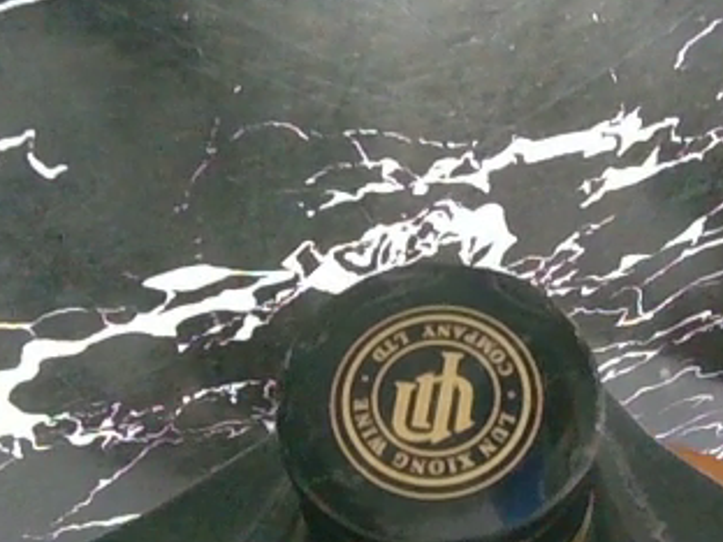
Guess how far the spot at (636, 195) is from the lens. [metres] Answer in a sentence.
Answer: Measured from the camera, the spot at (636, 195) is 0.222 metres away.
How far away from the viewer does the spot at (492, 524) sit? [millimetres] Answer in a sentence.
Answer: The estimated depth of the spot at (492, 524) from the camera is 85 millimetres.
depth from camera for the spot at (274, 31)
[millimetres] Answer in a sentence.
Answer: The z-distance from the camera to the spot at (274, 31) is 150 millimetres.
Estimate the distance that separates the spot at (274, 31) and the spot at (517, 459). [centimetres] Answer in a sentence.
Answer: The direct distance between the spot at (274, 31) and the spot at (517, 459) works out to 8.9 centimetres.
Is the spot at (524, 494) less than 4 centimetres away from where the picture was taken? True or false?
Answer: False
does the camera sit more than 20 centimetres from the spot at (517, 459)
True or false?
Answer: False
